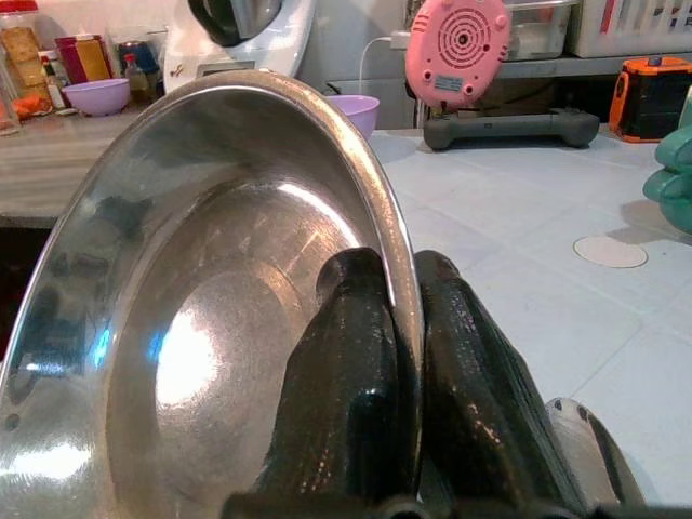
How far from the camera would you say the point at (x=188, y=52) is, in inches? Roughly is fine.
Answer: 33 inches
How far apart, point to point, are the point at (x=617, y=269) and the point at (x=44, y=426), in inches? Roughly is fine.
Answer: 13 inches
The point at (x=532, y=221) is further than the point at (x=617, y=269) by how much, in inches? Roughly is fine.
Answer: 3 inches
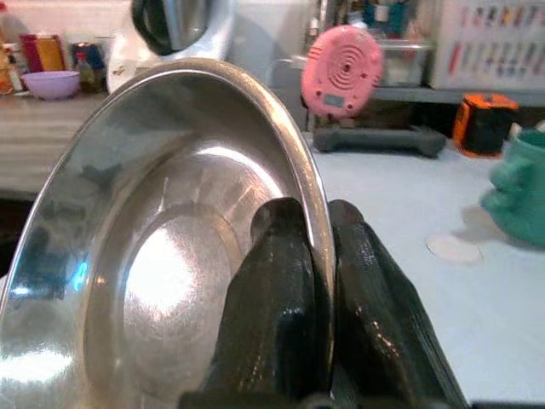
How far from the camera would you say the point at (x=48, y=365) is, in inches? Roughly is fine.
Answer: 6 inches
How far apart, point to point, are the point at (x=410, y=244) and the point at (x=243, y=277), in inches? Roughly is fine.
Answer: 12 inches
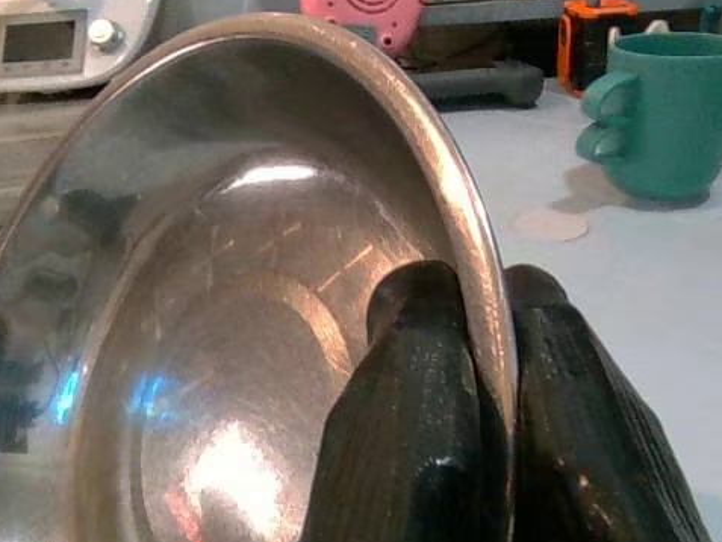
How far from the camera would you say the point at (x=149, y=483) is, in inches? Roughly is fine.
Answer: 7 inches
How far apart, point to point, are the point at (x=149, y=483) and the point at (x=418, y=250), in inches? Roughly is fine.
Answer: 4 inches
